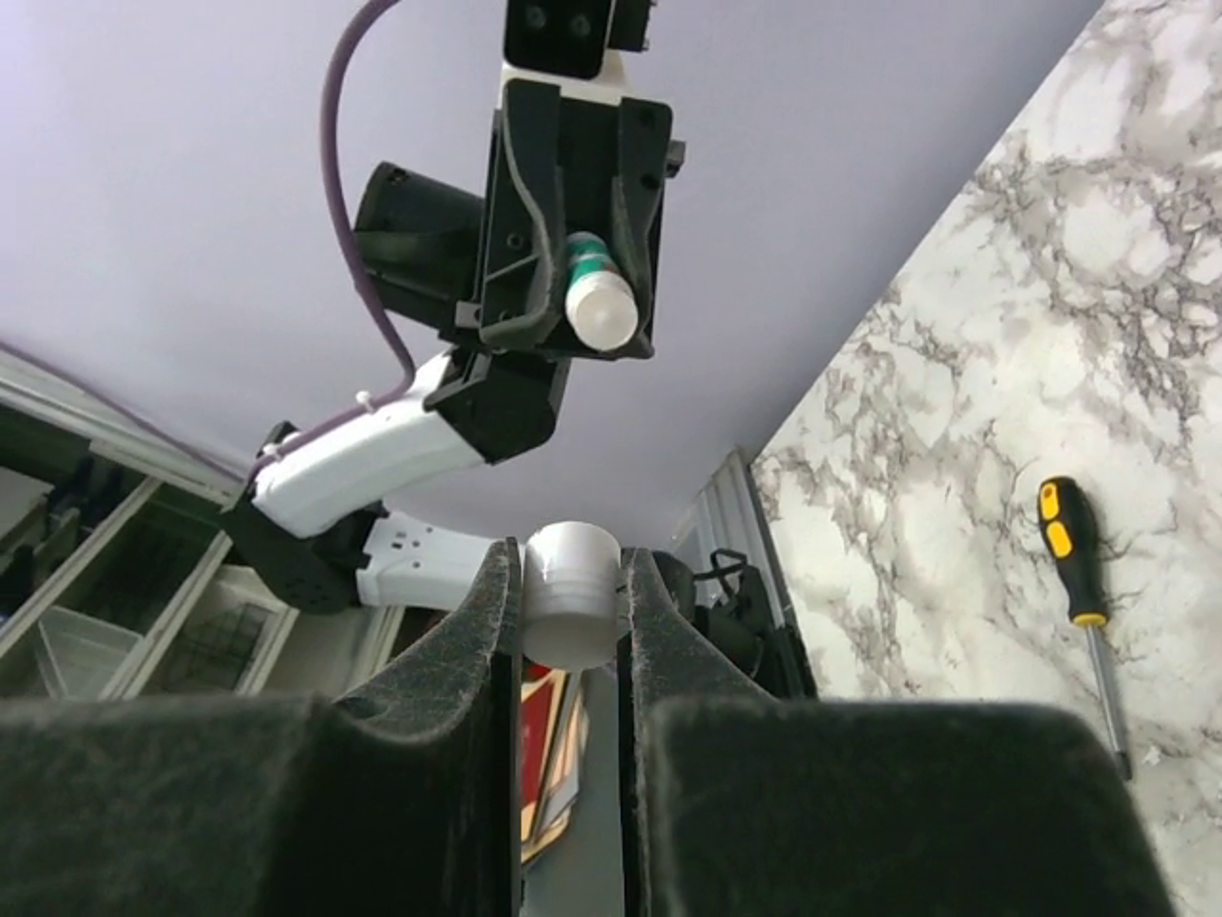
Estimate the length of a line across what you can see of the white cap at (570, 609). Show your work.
Physical size ~ 2.7 cm
Edge pixels: (568, 671), (573, 522)
Size in pixels = sqrt((573 - 568)**2 + (671 - 522)**2) = 149 px
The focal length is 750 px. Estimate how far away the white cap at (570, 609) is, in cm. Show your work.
Distance from the camera = focal length * physical size / size in pixels = 750 * 2.7 / 149 = 13.6 cm
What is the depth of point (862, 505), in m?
0.60
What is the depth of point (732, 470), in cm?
84.9
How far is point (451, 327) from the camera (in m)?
0.39
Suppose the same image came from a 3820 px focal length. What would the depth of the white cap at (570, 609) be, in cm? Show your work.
Distance from the camera = focal length * physical size / size in pixels = 3820 * 2.7 / 149 = 69.2 cm
